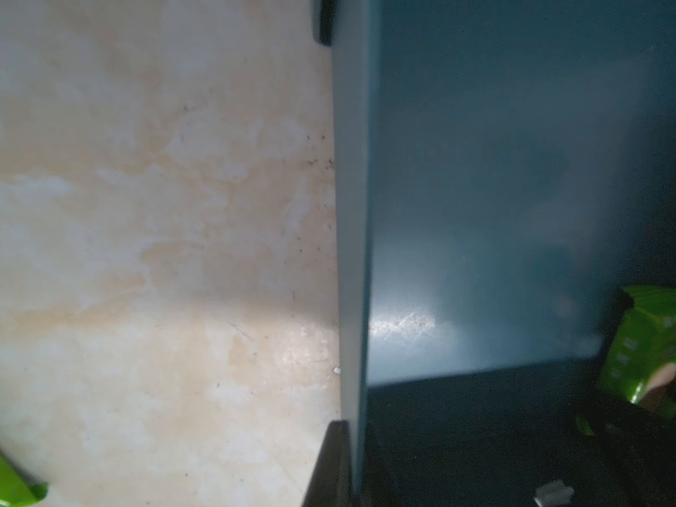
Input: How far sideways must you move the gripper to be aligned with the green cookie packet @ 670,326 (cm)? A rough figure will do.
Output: 14 to the right
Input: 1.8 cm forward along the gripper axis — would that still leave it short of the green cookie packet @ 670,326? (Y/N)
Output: Y
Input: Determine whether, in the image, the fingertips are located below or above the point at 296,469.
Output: above
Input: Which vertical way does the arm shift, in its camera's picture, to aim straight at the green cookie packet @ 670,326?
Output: up
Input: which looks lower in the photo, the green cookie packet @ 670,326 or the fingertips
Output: the fingertips
